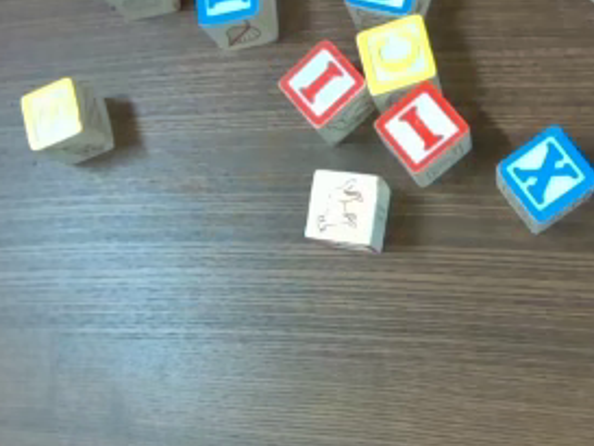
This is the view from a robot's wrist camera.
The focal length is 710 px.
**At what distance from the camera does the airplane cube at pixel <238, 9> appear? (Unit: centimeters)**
Looks like 32.1 centimeters.

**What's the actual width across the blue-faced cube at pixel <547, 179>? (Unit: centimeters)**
Somewhere near 3.2 centimeters.

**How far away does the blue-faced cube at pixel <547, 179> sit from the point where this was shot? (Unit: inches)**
Estimated at 11.1 inches.

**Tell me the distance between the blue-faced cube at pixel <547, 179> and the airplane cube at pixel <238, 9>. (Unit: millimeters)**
About 158 millimeters.

